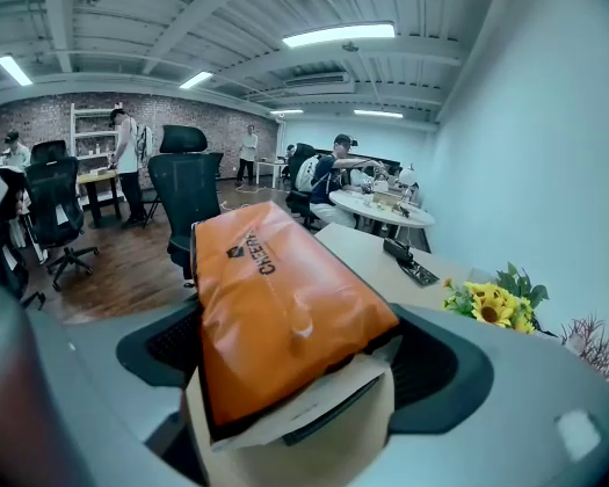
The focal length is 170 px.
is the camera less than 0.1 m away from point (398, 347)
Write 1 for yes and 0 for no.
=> 1
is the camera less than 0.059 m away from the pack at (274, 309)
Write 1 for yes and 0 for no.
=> 0
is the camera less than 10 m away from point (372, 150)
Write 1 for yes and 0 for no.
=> 1
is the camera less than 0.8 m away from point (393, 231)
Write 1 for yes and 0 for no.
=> 0
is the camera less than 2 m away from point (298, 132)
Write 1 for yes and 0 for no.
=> 0
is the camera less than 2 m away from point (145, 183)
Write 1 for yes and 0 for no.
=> 0
